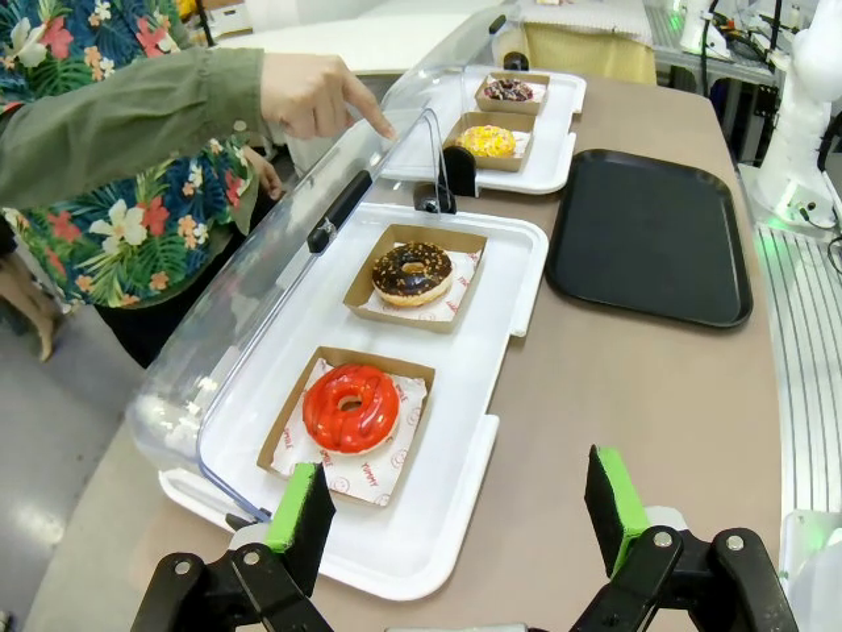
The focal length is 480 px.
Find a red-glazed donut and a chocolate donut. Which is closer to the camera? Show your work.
Red-glazed donut: at (355, 431), depth ≈ 41.5 cm
Chocolate donut: at (413, 273), depth ≈ 54.4 cm
Depths: 41.5 < 54.4
Closer to the camera: red-glazed donut
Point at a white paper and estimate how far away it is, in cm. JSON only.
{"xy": [366, 477], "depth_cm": 41.9}
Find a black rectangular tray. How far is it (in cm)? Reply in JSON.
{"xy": [645, 236], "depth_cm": 58.7}
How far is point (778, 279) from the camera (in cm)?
67.3
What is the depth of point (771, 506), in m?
0.340
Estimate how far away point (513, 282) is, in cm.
55.4
